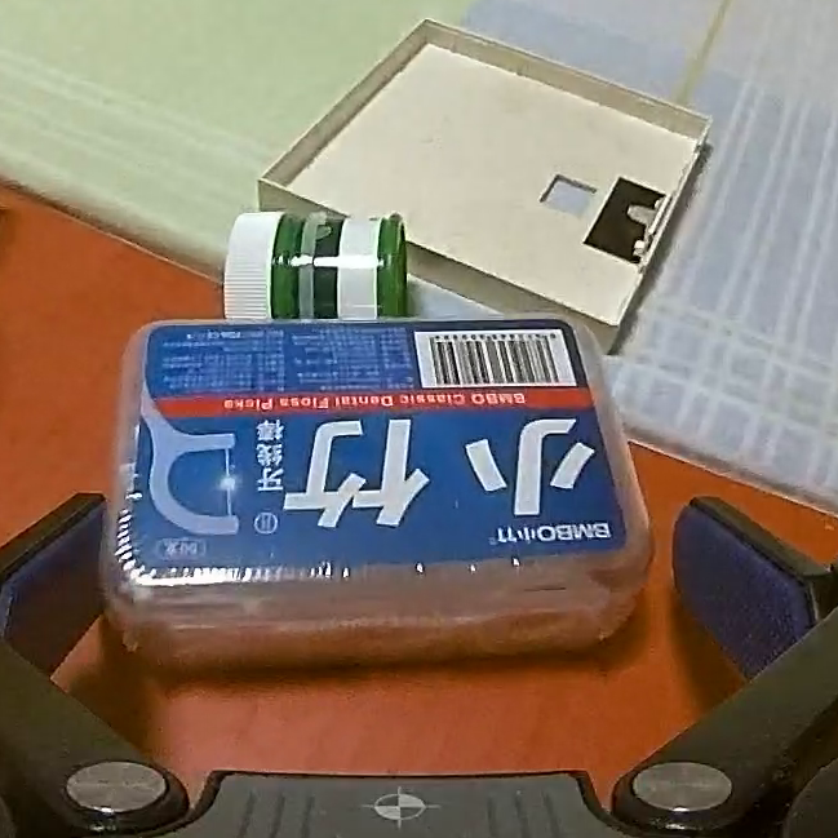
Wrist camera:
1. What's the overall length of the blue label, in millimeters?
71 millimeters
